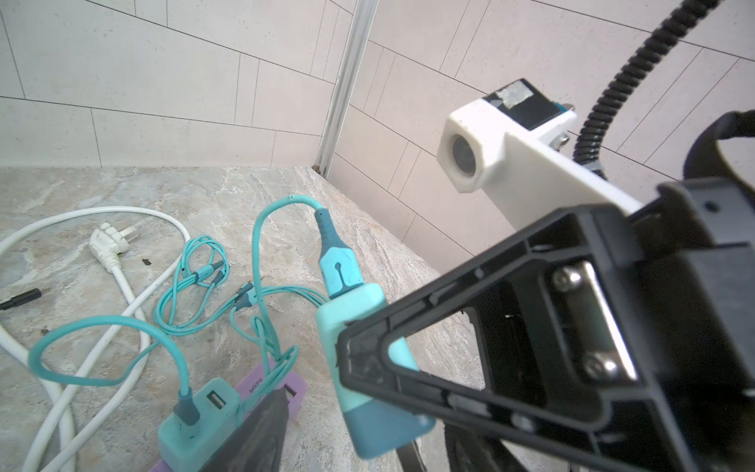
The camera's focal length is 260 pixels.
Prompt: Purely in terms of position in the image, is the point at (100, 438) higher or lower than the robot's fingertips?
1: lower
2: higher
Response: 1: lower

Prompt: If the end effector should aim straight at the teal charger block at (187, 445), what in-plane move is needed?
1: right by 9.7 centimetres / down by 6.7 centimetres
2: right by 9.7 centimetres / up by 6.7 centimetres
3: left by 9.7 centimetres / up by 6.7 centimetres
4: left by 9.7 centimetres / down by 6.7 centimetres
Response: 4: left by 9.7 centimetres / down by 6.7 centimetres

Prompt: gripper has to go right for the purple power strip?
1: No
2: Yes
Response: 1: No

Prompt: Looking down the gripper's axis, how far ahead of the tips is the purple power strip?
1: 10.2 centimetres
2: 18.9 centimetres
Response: 1: 10.2 centimetres

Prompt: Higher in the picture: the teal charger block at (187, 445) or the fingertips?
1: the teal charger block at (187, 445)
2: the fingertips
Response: 2: the fingertips

